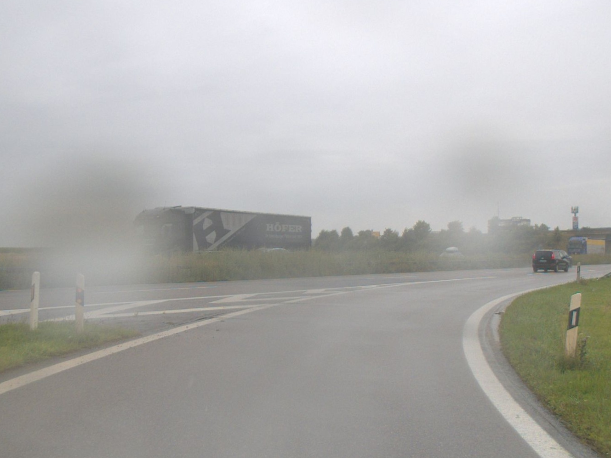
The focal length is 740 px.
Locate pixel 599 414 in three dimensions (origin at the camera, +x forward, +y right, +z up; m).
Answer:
(7.00, 2.74, -1.65)

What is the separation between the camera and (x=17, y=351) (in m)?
9.55

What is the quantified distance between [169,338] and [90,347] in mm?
1486

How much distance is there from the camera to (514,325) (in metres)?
13.6

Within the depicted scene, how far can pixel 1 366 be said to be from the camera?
8.43 m

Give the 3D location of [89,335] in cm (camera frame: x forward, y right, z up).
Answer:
(1119, -329, -155)

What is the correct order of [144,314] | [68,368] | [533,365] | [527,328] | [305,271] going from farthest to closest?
[305,271]
[144,314]
[527,328]
[533,365]
[68,368]

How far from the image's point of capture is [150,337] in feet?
39.2

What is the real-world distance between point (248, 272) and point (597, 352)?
26950mm

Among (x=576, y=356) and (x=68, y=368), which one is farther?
(x=576, y=356)

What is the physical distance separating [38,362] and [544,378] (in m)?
6.18

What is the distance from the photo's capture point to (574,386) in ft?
27.0

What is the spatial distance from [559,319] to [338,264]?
28.3 meters

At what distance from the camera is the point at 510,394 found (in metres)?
7.99

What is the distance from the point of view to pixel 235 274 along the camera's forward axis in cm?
3609

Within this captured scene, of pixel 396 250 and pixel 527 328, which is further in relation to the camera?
pixel 396 250

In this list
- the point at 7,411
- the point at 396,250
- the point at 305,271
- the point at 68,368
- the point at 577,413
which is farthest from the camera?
the point at 396,250

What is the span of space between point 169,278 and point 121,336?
21088mm

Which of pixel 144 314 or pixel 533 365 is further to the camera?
pixel 144 314

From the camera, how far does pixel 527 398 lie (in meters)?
7.91

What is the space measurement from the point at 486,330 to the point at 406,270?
3834cm

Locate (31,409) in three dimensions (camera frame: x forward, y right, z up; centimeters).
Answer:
(662, -248, -156)

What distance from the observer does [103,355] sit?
9.83m
